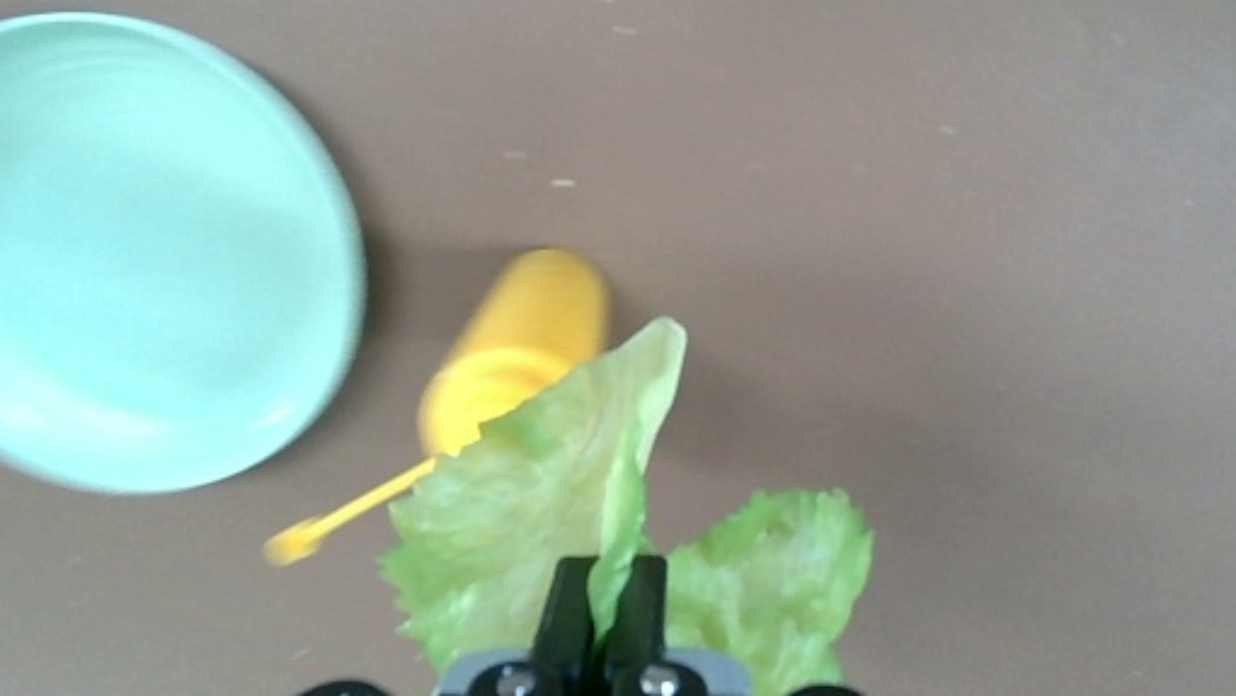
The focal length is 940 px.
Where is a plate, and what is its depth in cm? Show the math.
Location: (129, 250)
Edge pixels: (130, 20), (130, 491)
Apparent size = 491 - 20 = 471 px
True size ≈ 19.8 cm
Depth = focal length * true size / apparent size = 940 * 19.8 / 471 = 39.5 cm
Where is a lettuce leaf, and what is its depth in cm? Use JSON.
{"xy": [544, 488], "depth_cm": 17.4}
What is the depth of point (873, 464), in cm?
43.1
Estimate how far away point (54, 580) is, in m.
0.438
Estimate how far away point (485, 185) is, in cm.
39.5
